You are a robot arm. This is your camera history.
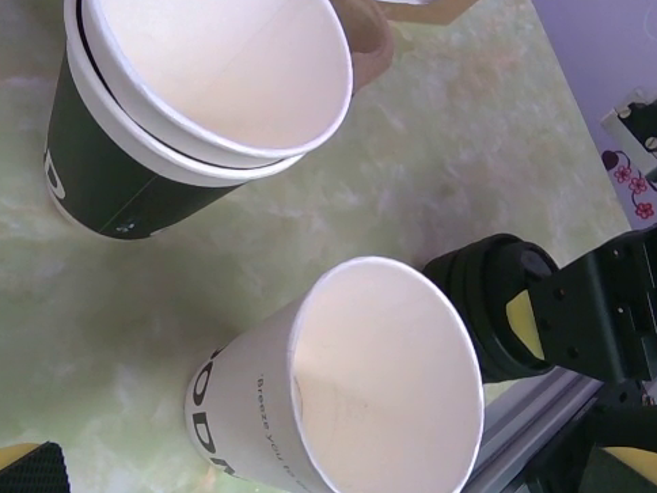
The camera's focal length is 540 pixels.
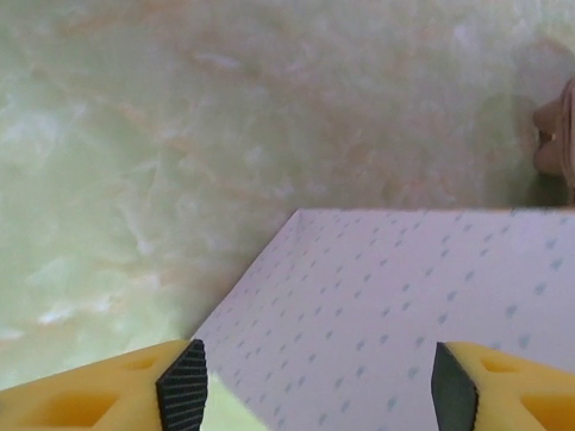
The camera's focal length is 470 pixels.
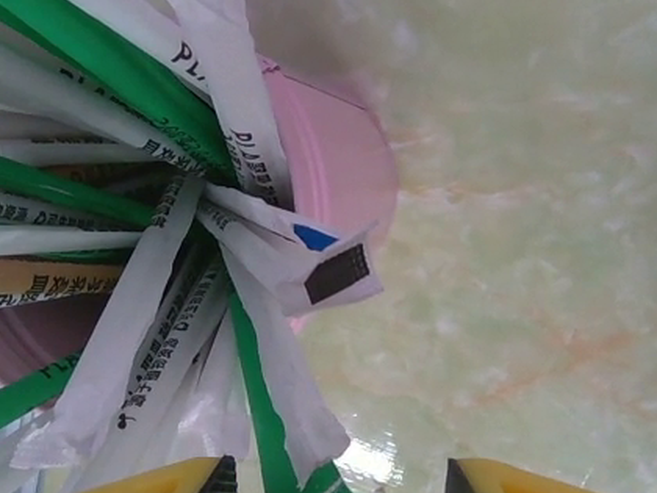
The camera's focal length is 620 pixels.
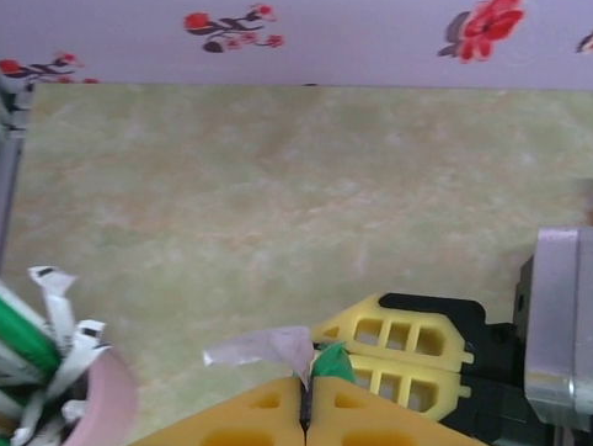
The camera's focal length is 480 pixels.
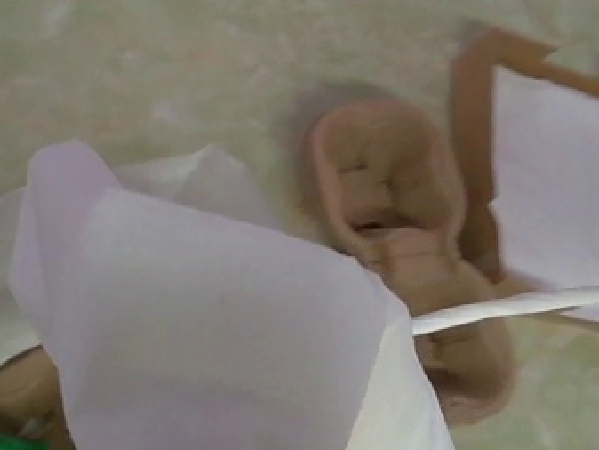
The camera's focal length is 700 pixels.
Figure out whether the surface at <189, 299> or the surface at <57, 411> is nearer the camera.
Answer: The surface at <189, 299>.
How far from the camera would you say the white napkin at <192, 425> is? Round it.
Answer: 7cm.
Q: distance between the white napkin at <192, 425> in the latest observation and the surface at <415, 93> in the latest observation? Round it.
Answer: 52cm.
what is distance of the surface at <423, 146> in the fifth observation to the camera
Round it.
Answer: 49cm.
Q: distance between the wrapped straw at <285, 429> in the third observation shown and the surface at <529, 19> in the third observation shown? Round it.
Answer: 22cm.
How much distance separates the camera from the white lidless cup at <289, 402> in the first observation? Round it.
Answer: 15cm.
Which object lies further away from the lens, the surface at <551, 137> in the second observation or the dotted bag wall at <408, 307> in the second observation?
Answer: The surface at <551, 137> in the second observation.
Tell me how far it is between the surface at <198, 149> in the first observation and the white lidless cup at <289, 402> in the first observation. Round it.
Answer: 8cm.
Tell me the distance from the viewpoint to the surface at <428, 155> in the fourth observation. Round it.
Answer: 63cm.
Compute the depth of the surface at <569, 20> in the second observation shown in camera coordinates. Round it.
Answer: 45cm.
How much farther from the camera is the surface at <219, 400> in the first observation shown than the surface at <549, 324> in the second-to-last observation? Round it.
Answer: 10cm.
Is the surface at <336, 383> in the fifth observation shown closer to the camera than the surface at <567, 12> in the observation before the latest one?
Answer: Yes.
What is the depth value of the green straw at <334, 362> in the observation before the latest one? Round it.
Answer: 17cm.
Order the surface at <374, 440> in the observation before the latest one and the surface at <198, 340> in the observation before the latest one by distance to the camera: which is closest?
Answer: The surface at <374, 440> in the observation before the latest one.
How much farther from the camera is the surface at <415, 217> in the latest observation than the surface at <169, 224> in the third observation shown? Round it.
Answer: 34cm.
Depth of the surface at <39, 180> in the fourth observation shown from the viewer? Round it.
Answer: 56cm.
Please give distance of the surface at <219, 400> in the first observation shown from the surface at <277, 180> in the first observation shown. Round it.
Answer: 15cm.
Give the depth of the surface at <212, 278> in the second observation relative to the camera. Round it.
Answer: 29cm.
